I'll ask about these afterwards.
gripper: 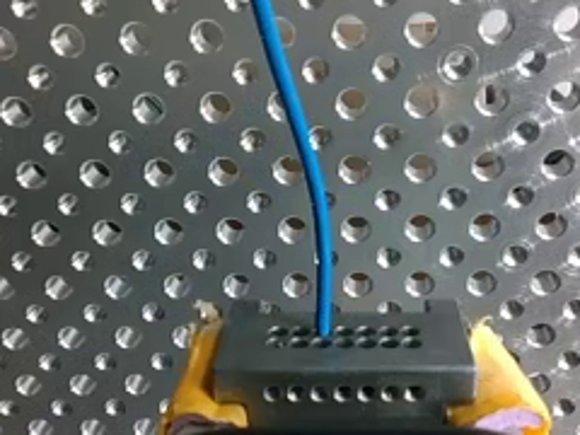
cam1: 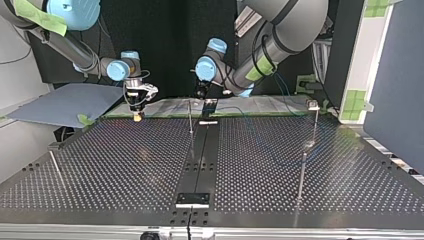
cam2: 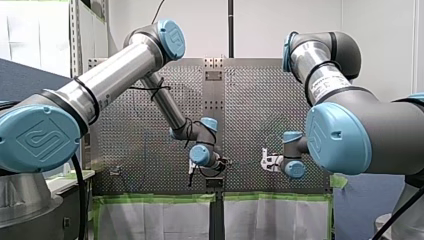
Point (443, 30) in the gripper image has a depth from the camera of 20.2 cm.
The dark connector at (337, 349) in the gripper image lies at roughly 11.5 cm from the camera.
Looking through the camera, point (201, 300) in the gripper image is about 24.6 cm away.
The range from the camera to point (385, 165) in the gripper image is 22.0 cm.
